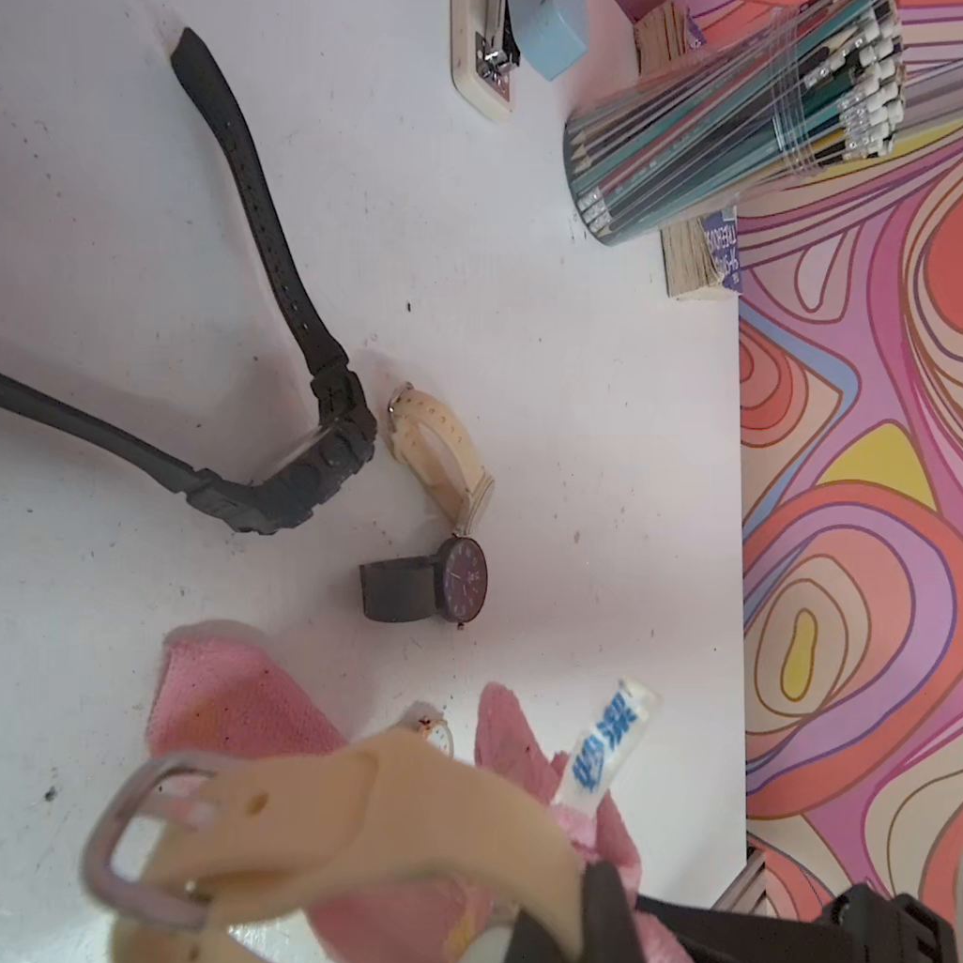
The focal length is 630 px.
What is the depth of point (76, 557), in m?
0.193
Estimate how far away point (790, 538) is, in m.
0.702
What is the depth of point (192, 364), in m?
0.222
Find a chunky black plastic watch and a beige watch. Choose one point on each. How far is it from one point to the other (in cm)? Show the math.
Chunky black plastic watch: at (268, 506), depth ≈ 20.4 cm
Beige watch: at (419, 420), depth ≈ 27.2 cm
Offset across the image ≈ 5.1 cm
Depth offset = 27.2 - 20.4 = 6.8 cm
Straight-line distance = √(offset across the image² + depth offset²) = √(5.1² + 6.8²) = 8.5 cm
